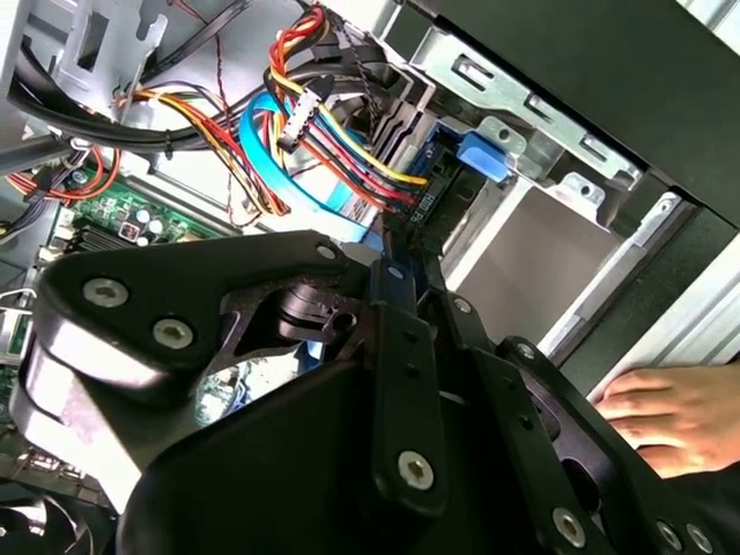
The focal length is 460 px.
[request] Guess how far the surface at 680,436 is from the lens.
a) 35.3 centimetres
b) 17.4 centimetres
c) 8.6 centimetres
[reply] a
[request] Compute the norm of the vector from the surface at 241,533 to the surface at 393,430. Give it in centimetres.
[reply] 2.5 centimetres
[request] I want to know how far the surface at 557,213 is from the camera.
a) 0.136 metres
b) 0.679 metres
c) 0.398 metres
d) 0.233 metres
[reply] d
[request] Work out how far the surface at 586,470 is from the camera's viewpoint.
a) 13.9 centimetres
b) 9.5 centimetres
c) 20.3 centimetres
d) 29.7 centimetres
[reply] b
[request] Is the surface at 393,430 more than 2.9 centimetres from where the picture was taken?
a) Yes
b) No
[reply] a
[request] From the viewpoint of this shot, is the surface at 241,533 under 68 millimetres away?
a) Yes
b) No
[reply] a
